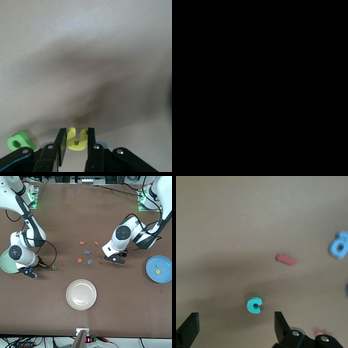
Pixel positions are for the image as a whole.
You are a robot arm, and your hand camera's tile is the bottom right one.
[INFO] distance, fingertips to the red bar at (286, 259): 104 millimeters
